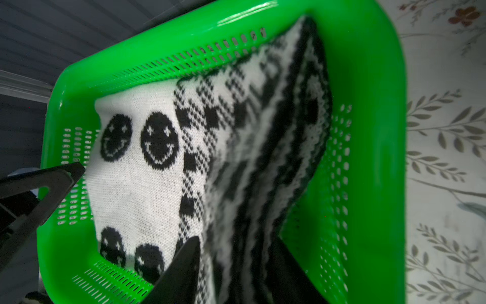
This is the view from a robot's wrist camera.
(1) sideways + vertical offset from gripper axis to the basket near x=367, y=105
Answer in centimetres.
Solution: Right 6.0 cm, up 7.0 cm
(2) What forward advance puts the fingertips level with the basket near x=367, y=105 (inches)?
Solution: 0.7 in
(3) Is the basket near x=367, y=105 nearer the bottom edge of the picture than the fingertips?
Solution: No
